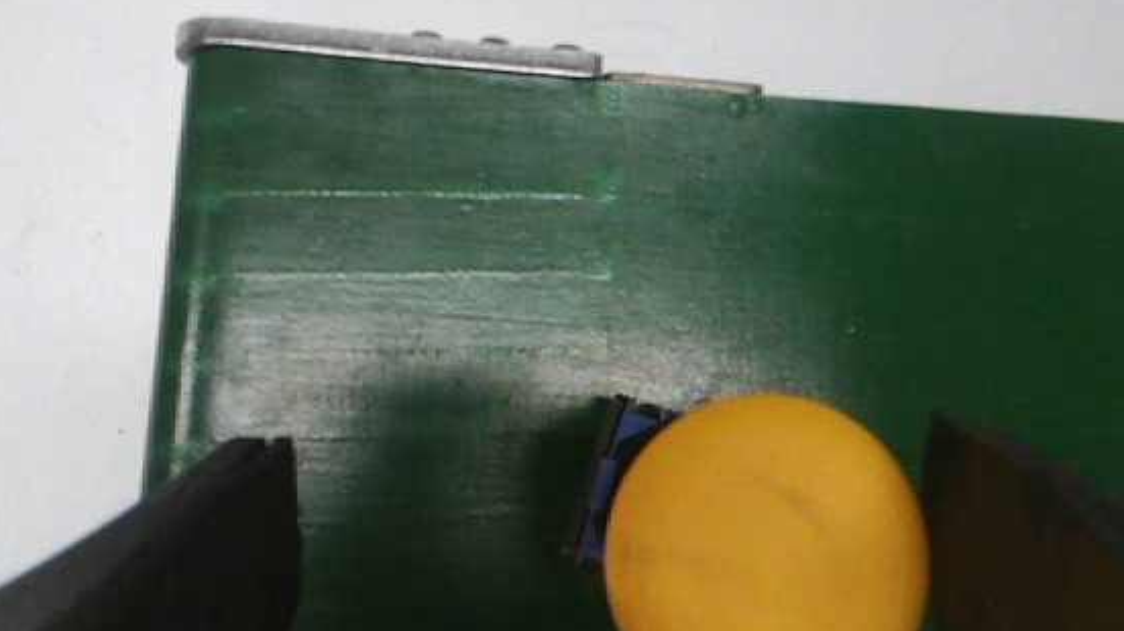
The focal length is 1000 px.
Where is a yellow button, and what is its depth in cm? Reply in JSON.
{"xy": [766, 542], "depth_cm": 11.5}
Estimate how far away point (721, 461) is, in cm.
11.9
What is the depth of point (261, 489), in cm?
10.3
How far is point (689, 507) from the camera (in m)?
0.12
